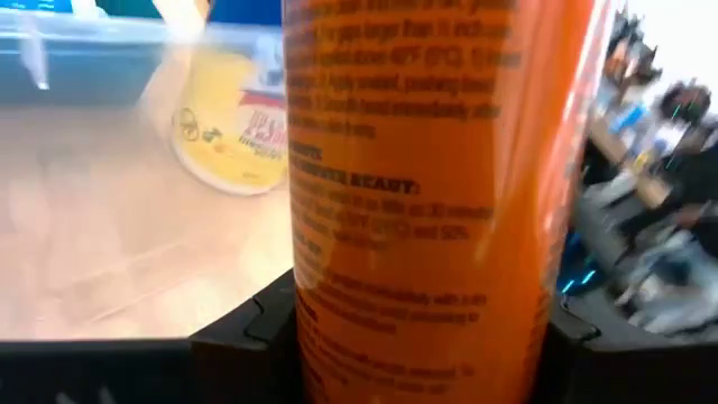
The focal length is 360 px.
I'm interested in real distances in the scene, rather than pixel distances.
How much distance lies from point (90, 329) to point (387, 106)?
8.72 inches

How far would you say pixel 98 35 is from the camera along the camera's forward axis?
0.234 metres

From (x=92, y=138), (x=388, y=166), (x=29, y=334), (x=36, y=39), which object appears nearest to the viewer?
(x=388, y=166)

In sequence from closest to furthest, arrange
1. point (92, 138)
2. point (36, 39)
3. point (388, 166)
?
point (388, 166) → point (36, 39) → point (92, 138)

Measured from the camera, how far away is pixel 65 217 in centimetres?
21.5

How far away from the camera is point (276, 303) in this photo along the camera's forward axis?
7.1 centimetres

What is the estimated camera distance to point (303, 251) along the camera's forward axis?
0.209ft

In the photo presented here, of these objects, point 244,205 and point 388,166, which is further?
point 244,205

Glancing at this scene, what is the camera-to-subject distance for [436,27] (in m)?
0.044

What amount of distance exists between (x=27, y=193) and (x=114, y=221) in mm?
46

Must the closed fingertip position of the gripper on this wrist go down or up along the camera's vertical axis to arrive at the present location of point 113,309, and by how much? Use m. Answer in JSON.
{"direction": "down", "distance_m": 0.041}

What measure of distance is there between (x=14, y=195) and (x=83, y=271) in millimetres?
59

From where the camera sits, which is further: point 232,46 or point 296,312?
point 232,46

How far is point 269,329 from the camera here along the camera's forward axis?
0.201 feet

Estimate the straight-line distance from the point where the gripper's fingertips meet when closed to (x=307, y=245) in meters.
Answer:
0.053

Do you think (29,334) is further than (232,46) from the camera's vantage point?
No

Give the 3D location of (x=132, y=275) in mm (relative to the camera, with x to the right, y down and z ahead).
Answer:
(-138, 43, 218)

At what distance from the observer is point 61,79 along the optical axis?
239 mm

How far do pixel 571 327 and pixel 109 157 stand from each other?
28.9cm

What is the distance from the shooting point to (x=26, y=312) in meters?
0.181

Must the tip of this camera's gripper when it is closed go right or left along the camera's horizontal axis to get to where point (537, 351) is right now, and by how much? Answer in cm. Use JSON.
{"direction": "right", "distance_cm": 2.2}

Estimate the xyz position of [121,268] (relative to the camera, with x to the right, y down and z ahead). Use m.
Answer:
(-0.144, 0.039, 0.217)

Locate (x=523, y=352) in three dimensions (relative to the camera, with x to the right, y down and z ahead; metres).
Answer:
(0.027, 0.025, 0.060)

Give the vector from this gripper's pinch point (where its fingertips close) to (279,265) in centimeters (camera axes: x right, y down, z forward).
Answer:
(-7.4, 2.9, 17.4)

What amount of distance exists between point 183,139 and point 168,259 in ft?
0.318

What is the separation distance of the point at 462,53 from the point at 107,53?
0.286 meters

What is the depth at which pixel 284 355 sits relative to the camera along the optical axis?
63mm
